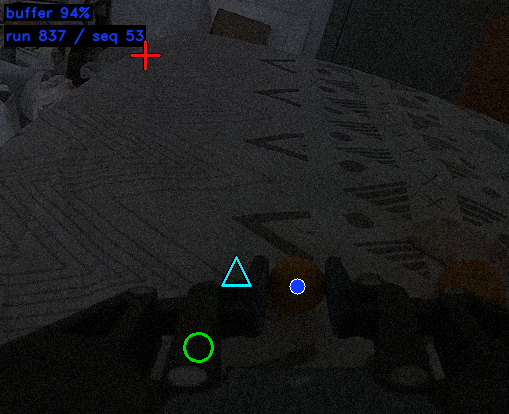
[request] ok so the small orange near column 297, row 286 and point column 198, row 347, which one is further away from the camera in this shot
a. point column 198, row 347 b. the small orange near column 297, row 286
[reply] b.
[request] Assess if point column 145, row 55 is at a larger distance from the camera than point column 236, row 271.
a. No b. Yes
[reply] b.
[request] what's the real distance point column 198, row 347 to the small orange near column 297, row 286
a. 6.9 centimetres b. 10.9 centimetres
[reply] a.
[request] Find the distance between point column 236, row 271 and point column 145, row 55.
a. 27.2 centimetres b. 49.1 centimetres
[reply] a.
